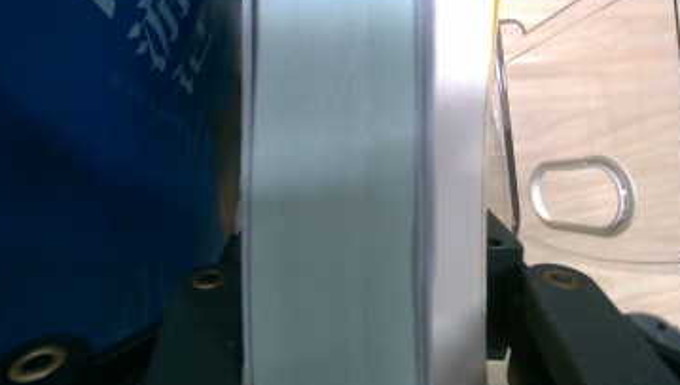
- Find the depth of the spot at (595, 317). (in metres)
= 0.065
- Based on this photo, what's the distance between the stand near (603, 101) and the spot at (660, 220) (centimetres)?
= 10.8
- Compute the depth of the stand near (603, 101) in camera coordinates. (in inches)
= 12.8
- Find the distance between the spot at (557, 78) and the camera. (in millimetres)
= 318
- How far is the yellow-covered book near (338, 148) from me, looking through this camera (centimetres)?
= 5.2
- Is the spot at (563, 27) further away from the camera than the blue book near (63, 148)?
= yes
